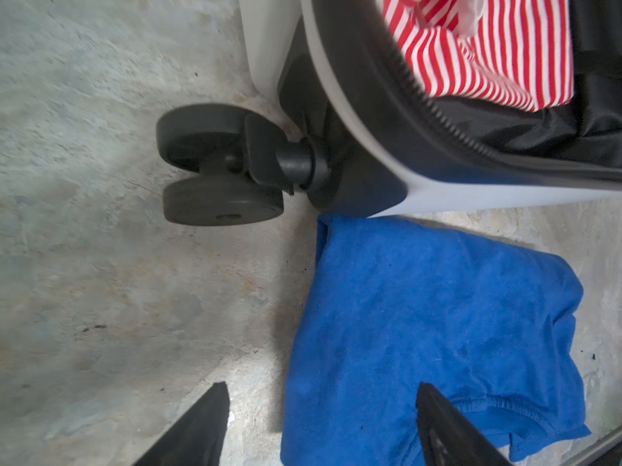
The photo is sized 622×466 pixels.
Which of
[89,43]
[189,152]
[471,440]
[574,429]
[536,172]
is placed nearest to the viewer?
[471,440]

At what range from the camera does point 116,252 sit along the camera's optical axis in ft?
0.462

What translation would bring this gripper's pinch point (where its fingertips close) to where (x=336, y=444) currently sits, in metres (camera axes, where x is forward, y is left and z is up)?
(0.060, -0.012, -0.064)

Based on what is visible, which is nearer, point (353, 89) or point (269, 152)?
point (353, 89)

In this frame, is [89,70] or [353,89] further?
[89,70]

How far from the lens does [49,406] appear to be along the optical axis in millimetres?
123

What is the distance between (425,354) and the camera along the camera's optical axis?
18.1cm

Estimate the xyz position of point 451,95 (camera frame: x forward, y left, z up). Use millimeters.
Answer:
(192, -103, 94)

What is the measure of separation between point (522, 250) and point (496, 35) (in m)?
0.176

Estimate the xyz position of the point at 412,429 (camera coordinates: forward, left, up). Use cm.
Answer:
(16.8, -6.9, -12.5)

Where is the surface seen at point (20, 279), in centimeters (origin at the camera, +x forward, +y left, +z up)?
(12.6, 13.4, -2.0)

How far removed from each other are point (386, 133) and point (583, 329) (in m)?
0.405

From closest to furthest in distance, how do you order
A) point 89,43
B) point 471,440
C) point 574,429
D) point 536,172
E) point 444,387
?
point 471,440 → point 536,172 → point 89,43 → point 444,387 → point 574,429

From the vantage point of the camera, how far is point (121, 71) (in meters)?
0.154

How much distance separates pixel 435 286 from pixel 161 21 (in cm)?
24.0

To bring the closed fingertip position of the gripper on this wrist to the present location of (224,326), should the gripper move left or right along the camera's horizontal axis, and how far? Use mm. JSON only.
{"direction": "left", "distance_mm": 54}

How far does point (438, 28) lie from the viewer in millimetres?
183

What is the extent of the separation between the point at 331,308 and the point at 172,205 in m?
0.104

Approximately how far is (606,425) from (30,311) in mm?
551

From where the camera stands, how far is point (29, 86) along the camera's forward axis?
13.8 centimetres

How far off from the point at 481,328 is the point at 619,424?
313mm

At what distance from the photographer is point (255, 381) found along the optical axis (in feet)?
0.515

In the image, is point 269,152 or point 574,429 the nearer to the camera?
point 269,152

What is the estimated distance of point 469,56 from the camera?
19.5cm

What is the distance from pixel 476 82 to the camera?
18.9 cm

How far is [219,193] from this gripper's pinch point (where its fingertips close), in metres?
0.085

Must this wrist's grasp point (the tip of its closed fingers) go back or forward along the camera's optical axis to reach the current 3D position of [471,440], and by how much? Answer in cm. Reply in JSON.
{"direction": "back", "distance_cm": 2.9}
